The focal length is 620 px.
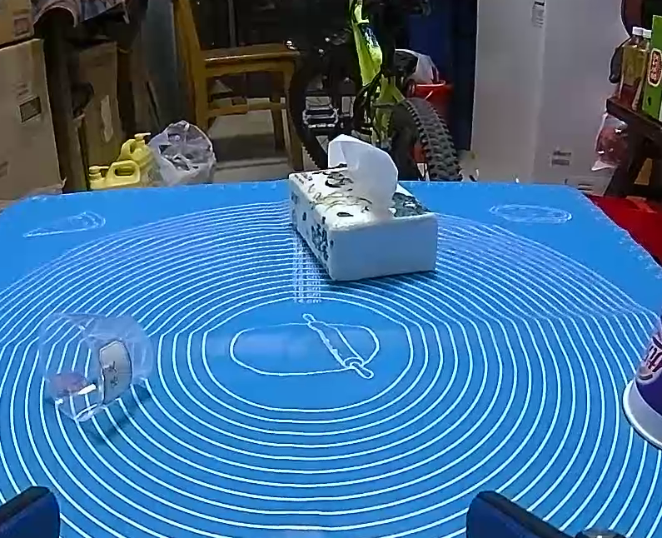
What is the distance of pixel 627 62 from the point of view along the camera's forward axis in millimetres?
1196

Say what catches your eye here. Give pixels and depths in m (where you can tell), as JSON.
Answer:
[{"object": "tissue box", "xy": [362, 236], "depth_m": 0.466}, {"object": "clear plastic cup", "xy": [94, 369]}]

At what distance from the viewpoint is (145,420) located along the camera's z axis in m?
0.329

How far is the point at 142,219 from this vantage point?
0.604 meters

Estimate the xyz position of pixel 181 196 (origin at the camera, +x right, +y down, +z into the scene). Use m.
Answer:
(-0.161, -0.080, 0.663)

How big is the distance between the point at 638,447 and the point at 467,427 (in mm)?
102

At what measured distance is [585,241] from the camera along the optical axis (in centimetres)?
56.7

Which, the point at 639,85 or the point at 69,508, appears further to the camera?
the point at 639,85

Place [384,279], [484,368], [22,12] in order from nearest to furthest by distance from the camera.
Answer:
1. [484,368]
2. [384,279]
3. [22,12]

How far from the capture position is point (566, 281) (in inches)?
19.35

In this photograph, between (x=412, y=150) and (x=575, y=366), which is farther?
(x=412, y=150)

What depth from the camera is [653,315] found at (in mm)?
442

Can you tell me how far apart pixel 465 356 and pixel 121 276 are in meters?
0.282

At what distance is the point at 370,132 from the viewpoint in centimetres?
123.2

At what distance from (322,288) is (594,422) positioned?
0.226 metres

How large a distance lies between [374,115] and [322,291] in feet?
2.555

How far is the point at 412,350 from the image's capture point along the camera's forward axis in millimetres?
397

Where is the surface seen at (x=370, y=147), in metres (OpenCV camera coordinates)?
(0.031, -0.094, 0.474)
